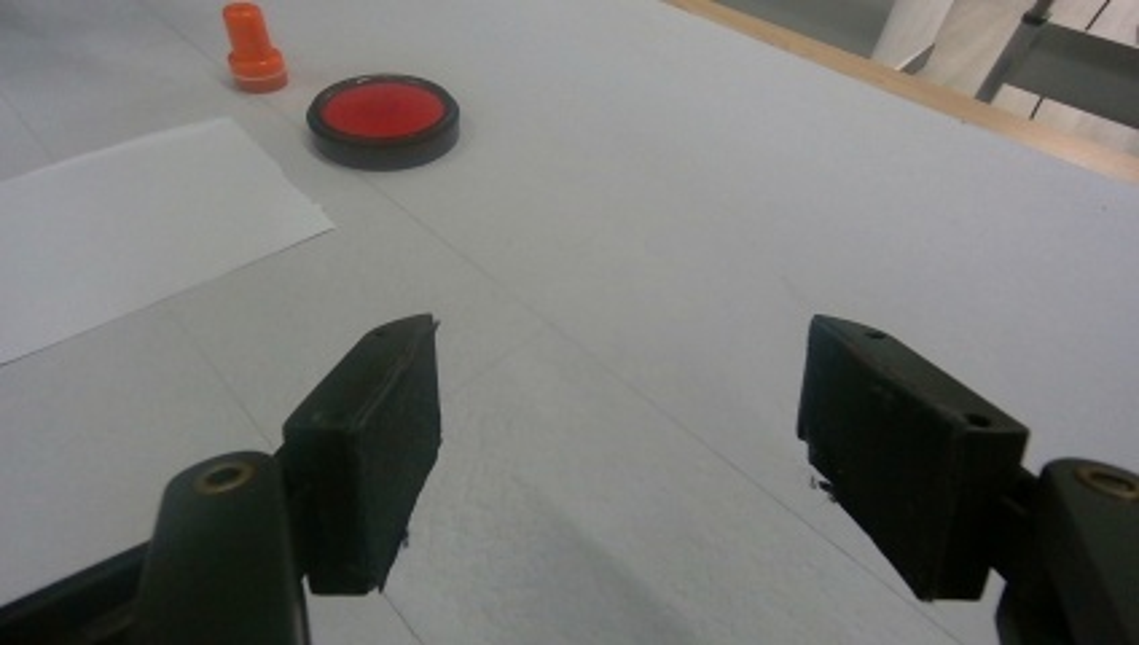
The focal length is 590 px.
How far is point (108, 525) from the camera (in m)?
0.145
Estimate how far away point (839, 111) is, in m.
0.334
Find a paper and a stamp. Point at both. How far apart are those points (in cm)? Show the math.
Paper: pixel (122, 224), depth ~ 22.1 cm
Stamp: pixel (251, 47), depth ~ 28.5 cm
Gap across the image ~ 9.9 cm
Depth gap = 28.5 - 22.1 = 6.4 cm
Total distance = sqrt(gap across the image**2 + depth gap**2) = sqrt(9.9**2 + 6.4**2) = 11.8 cm
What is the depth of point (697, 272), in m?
0.228
